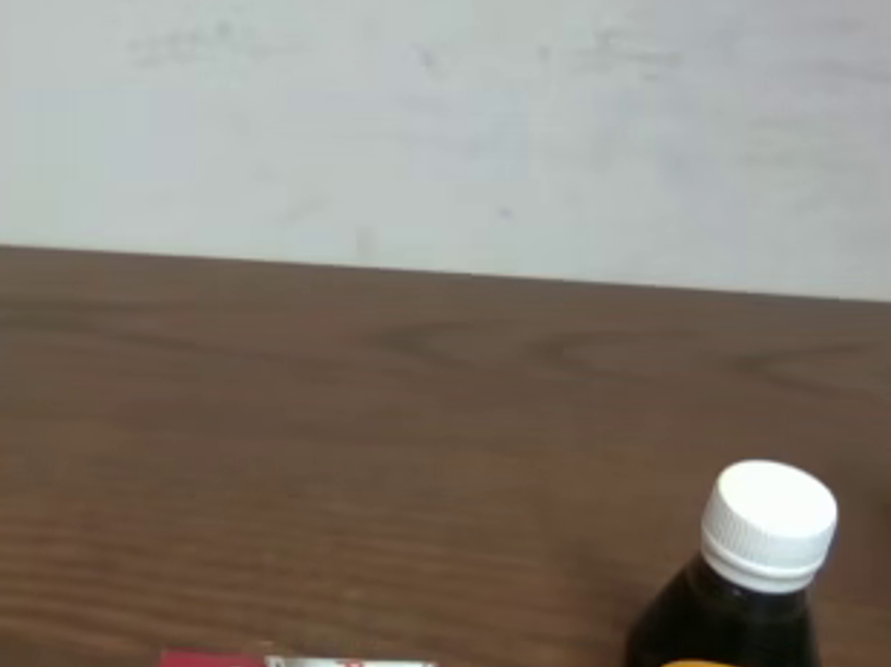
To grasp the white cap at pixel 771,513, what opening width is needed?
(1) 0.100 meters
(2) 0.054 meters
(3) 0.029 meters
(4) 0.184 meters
3
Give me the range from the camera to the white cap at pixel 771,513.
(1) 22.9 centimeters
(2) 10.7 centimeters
1
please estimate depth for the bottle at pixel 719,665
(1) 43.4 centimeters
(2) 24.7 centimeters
2
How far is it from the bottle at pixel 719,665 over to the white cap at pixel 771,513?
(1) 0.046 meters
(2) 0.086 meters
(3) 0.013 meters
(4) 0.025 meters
1
